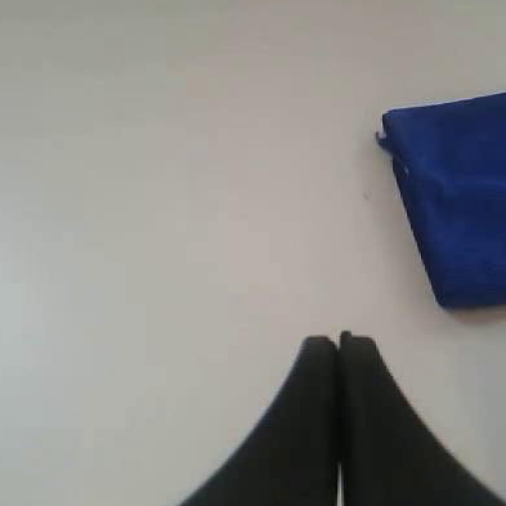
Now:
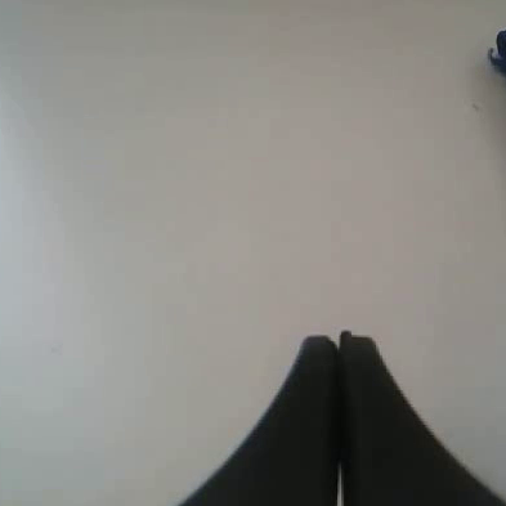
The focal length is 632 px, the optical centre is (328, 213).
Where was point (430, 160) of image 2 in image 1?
[330, 266]
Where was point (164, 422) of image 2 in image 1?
out of view
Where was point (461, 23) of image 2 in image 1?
[350, 89]
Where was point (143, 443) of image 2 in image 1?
out of view
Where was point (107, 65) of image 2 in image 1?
[17, 179]
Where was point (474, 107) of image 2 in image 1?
[365, 197]
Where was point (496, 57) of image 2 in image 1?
[382, 137]
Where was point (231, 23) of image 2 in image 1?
[131, 107]
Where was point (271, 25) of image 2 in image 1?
[171, 106]
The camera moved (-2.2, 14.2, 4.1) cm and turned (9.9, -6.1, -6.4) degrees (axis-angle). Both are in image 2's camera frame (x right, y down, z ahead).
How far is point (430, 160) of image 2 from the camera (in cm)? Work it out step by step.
Match in image 1: (330, 266)
Lens distortion: small
Without the rotation = (330, 266) rotated by (-9.9, 6.1, 6.4) degrees = (386, 383)
Shift in y = 383 - 160 = 223 px
Pixels from centre = 383 - 213 = 170 px
Depth = (focal length · move down - pixels from centre · move ahead) / shift = (632 · 14.2 - 170 · 4.1) / 223 = (8974.4 - 697) / 223 = 8277.4 / 223 = 37.1 cm
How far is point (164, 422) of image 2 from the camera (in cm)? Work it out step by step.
Match in image 1: out of view, so can't triangulate
Depth by eye ≈ 24.6 cm
